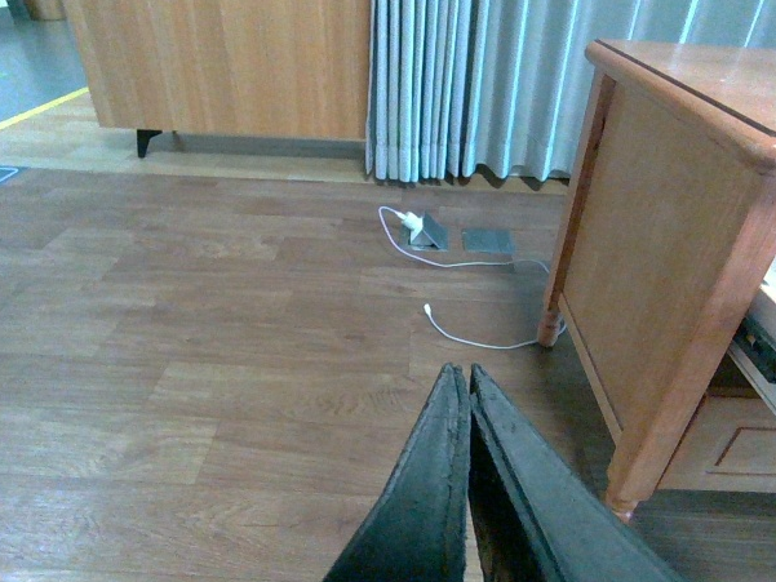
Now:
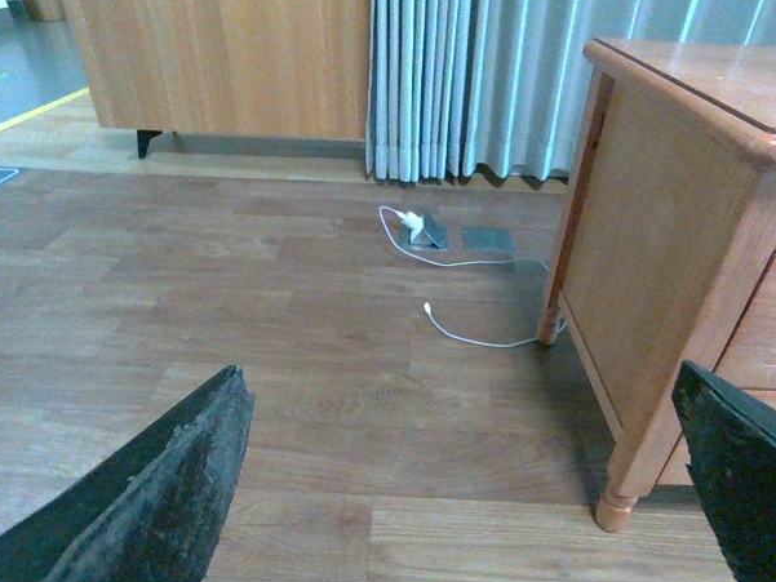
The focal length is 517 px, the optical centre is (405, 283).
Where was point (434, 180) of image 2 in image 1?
[434, 180]
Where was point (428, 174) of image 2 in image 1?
[427, 175]
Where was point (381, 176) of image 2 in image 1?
[381, 176]
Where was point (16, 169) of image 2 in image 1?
[15, 168]
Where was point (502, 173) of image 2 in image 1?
[502, 174]
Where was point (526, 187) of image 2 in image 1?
[525, 188]
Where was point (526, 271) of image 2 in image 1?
[525, 272]
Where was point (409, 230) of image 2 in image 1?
[409, 230]
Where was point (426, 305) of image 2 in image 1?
[426, 306]
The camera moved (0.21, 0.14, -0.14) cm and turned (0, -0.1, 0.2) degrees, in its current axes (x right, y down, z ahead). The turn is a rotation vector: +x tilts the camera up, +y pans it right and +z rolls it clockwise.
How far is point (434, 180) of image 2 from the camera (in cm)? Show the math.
In image 1: (434, 180)
Lens distortion: small
With the camera's turn undone = (434, 180) rotated by (0, 0.1, -0.2) degrees = (435, 180)
Disparity in x = 435 - 434 = 1 px, too small to triangulate
Estimated depth ~ 162.7 cm
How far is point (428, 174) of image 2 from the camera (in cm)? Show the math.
In image 1: (427, 175)
Lens distortion: small
With the camera's turn undone = (427, 175) rotated by (0, 0.1, -0.2) degrees = (428, 175)
Disparity in y = 175 - 174 = 1 px, too small to triangulate
Estimated depth ~ 159.1 cm
